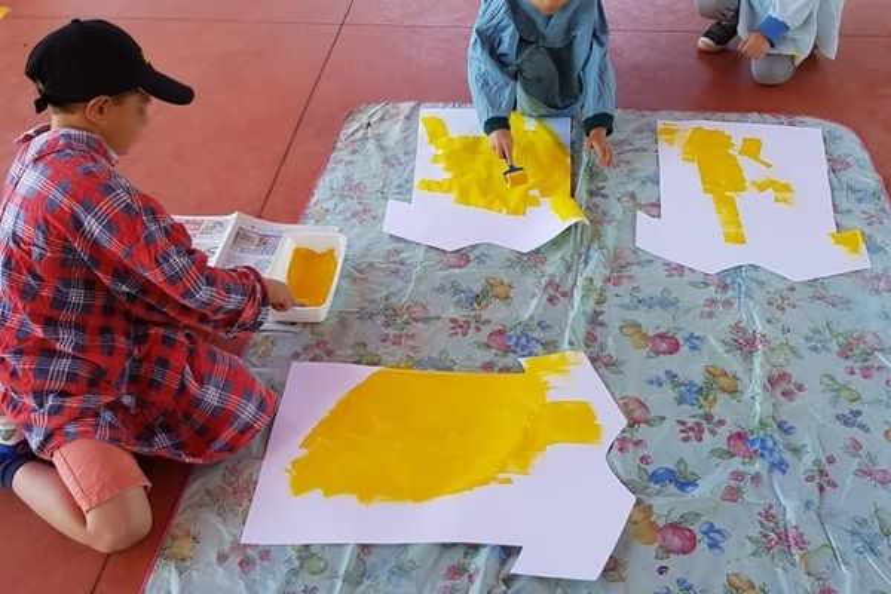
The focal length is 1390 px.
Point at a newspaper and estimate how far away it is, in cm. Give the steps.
Pixel: (239, 244)
Endpoints: (174, 217), (296, 328)
Size in pixels = √((296 − 174)² + (328 − 217)²) = 165 px
Physical size ≈ 29.3 cm
Distance = focal length × physical size / size in pixels = 1390 × 29.3 / 165 = 246.8 cm
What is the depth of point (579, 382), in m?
2.201
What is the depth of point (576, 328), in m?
2.293
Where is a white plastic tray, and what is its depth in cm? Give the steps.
Pixel: (285, 259)
Endpoints: (296, 321), (318, 227)
Size in pixels = √((318 − 296)² + (321 − 227)²) = 97 px
Physical size ≈ 16.9 cm
Distance = focal length × physical size / size in pixels = 1390 × 16.9 / 97 = 242.2 cm
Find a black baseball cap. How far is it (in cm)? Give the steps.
Pixel: (95, 67)
Endpoints: (28, 58), (193, 91)
Size in pixels = √((193 − 28)² + (91 − 58)²) = 168 px
Physical size ≈ 23.5 cm
Distance = focal length × physical size / size in pixels = 1390 × 23.5 / 168 = 194.4 cm
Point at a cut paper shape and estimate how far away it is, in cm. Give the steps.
Pixel: (447, 462)
Endpoints: (266, 456), (611, 471)
Size in pixels = √((611 − 266)² + (471 − 456)²) = 345 px
Physical size ≈ 52.0 cm
Distance = focal length × physical size / size in pixels = 1390 × 52.0 / 345 = 209.5 cm
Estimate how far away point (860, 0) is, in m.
3.153
